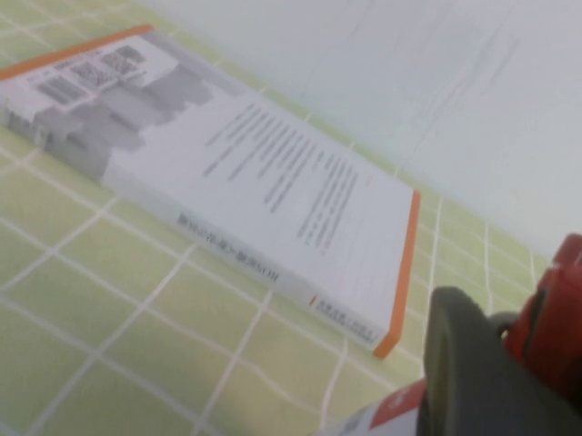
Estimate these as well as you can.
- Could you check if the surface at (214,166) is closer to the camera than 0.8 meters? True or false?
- true
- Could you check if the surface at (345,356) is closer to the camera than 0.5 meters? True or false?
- true
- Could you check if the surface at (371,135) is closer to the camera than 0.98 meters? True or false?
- true
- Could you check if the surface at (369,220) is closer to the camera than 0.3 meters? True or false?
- false
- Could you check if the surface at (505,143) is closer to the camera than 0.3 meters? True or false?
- false
